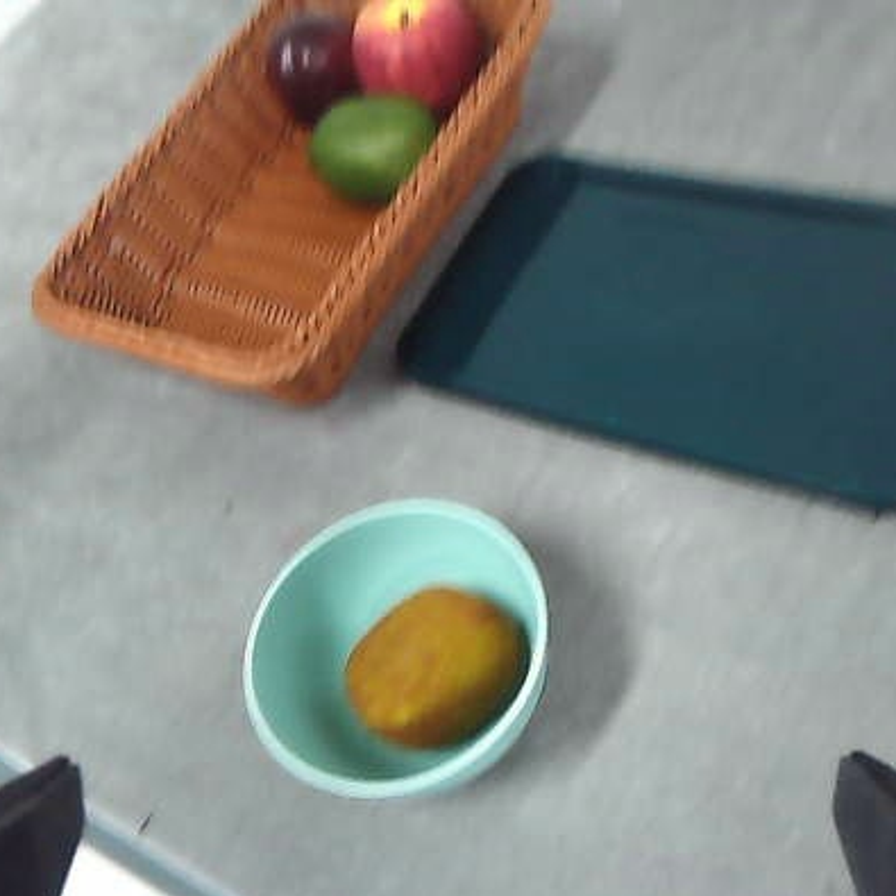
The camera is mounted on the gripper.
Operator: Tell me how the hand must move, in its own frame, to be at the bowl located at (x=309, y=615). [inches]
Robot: left: 2.5 inches; down: 4.6 inches; forward: 11.6 inches
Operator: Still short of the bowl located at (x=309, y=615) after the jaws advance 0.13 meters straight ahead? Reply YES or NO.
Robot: YES
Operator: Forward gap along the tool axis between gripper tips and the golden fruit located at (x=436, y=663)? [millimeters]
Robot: ~247 millimeters
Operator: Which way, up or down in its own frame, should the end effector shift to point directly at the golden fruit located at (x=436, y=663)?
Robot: down
